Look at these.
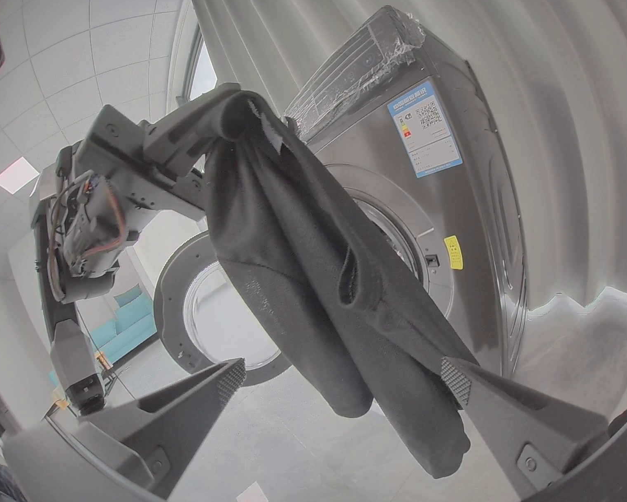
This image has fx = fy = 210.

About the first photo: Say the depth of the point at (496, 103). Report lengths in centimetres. 35.7cm.
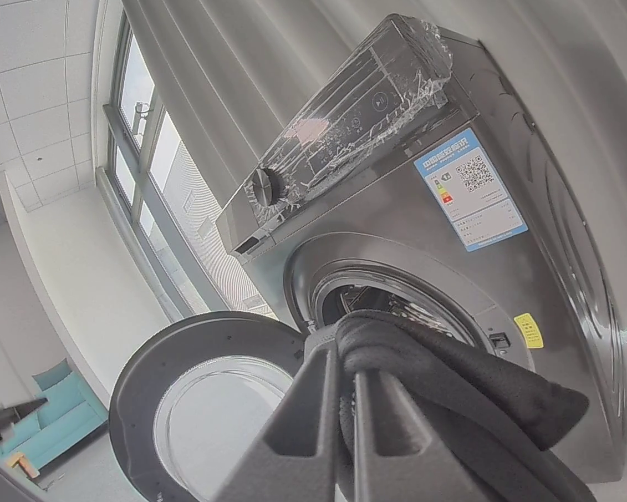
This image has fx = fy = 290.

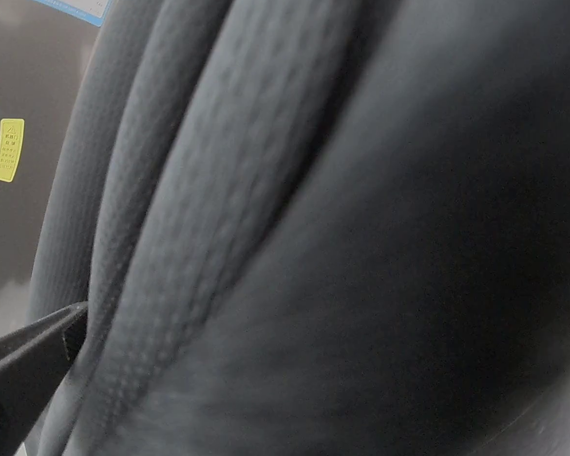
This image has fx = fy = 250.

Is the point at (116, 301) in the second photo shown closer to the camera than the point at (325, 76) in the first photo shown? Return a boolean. False
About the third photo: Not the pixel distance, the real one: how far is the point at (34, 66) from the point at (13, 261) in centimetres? 18.6cm.
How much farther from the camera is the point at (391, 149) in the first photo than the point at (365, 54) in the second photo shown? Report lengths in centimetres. 4.1cm.
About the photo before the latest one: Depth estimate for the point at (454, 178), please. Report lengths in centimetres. 24.0cm.
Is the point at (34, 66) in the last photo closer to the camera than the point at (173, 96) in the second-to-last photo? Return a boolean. True
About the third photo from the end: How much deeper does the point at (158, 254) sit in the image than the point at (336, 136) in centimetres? 296.6cm.
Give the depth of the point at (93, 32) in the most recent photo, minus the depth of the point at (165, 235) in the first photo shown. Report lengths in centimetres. -328.3cm.
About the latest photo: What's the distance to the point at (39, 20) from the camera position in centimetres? 8.2cm.
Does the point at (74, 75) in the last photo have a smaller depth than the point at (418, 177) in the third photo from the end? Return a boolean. True
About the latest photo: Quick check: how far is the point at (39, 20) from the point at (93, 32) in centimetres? 4.5cm.
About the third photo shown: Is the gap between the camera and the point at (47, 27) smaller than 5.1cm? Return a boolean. False
